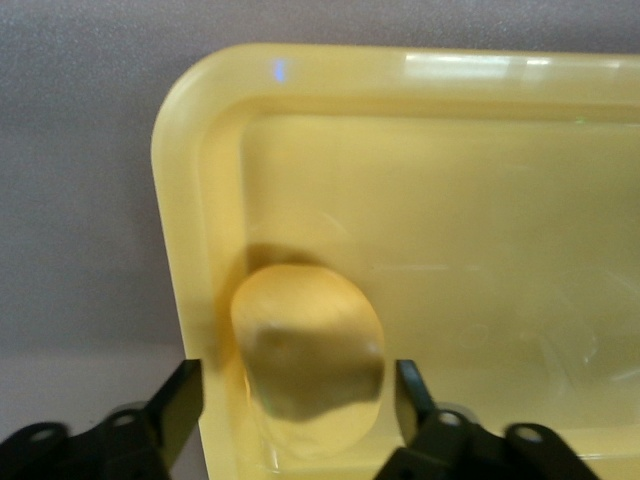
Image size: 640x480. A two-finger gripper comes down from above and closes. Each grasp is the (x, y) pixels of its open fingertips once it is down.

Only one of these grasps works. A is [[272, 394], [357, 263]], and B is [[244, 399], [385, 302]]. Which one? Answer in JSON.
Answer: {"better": "B", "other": "finger_hits_object"}

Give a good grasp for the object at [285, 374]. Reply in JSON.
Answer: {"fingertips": [[227, 357], [403, 343]]}

